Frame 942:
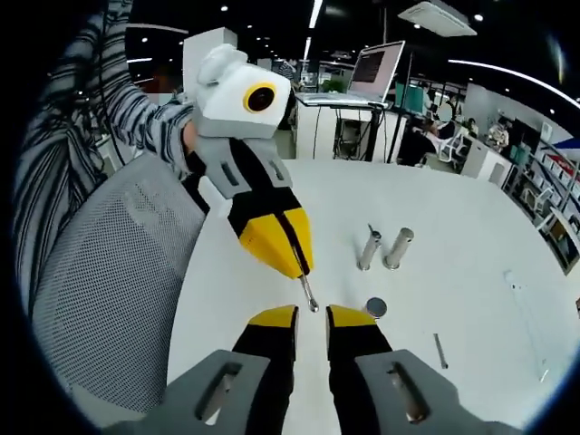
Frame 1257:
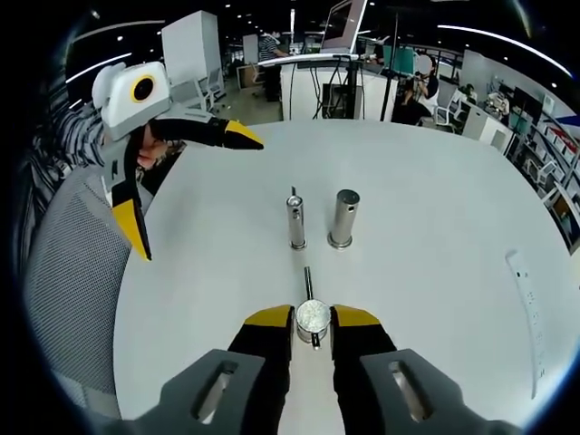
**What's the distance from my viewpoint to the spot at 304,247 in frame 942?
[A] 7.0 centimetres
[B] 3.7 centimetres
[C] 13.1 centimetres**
C

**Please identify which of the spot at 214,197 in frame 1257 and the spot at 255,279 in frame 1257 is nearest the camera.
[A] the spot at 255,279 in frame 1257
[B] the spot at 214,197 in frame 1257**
A

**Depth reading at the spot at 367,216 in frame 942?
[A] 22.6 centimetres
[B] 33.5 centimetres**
B

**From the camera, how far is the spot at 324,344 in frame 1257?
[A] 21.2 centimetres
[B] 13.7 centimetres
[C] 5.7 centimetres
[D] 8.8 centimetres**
B

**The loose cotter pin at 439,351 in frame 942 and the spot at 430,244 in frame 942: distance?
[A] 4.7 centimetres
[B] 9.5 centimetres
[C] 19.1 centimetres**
C

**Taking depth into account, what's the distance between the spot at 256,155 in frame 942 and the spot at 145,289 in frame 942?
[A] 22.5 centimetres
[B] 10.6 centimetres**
A

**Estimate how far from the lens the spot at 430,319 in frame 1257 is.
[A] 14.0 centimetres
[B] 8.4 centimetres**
A

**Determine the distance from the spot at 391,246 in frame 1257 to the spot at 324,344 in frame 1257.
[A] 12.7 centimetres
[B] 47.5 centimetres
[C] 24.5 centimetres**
A

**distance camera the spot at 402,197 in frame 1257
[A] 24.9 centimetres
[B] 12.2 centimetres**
A

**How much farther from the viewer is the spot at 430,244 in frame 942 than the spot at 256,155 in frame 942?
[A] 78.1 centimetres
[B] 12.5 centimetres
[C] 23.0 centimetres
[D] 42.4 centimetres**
B

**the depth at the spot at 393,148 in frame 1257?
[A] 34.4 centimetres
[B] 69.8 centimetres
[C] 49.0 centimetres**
A

